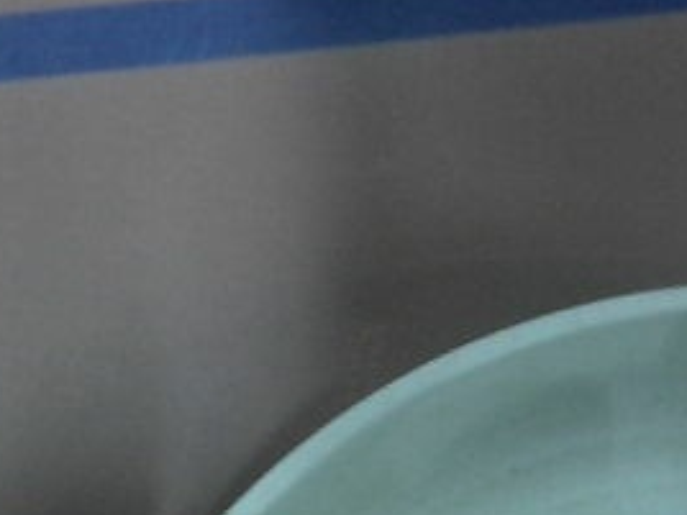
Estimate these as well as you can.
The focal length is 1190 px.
<question>Tell me the distance from the viewpoint to the point at (388, 49). Roughly is fine.</question>
<answer>About 19 centimeters</answer>
<question>Along the viewing direction, how far away is the point at (619, 252)? Roughly is fine.</question>
<answer>About 19 centimeters</answer>
<question>I'm checking: the point at (116, 244) further than 9 centimeters from the camera?</question>
<answer>Yes</answer>
<question>how far is it the point at (667, 441) to the point at (234, 395)
Roughly is fine.</question>
<answer>About 7 centimeters</answer>
<question>Is the point at (293, 242) in excess of 9 centimeters from the lens?</question>
<answer>Yes</answer>
<question>I want to know how far the point at (234, 395) is from the camera. Roughly is fine.</question>
<answer>About 18 centimeters</answer>
